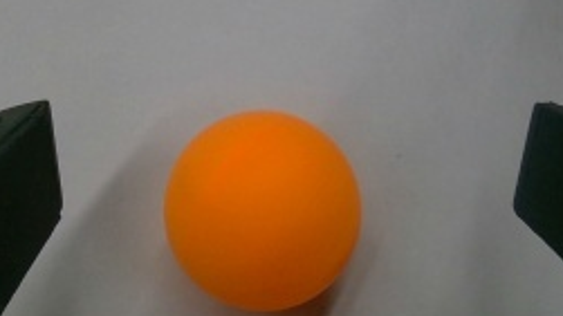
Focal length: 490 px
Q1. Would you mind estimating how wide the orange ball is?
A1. 38 mm

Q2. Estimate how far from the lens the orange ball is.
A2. 86 mm

